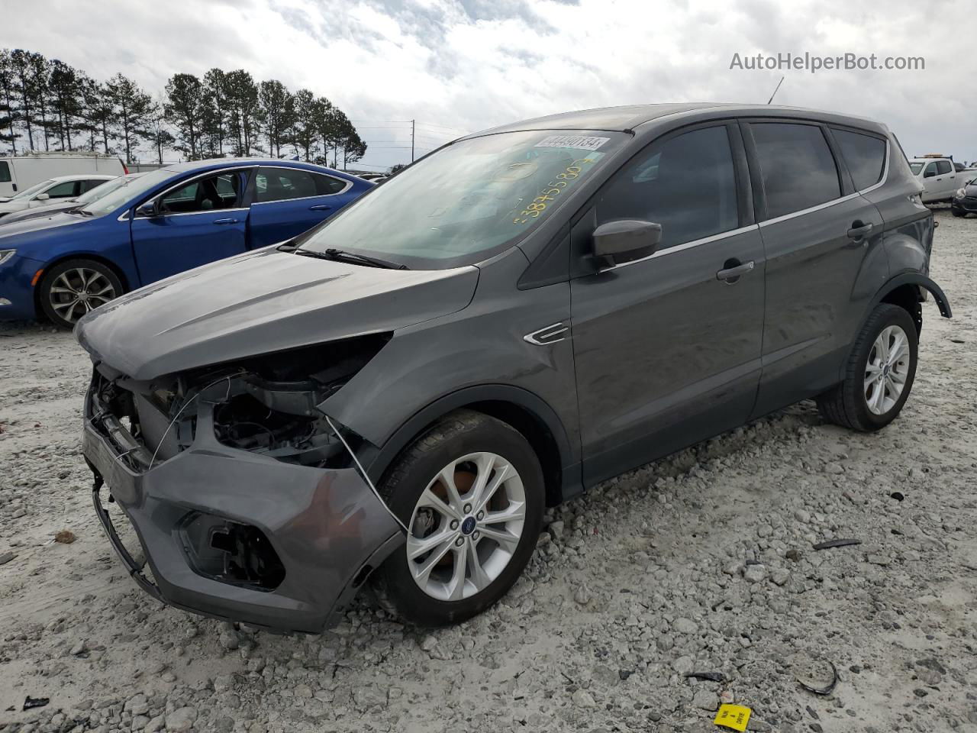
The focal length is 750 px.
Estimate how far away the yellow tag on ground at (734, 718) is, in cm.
222.9
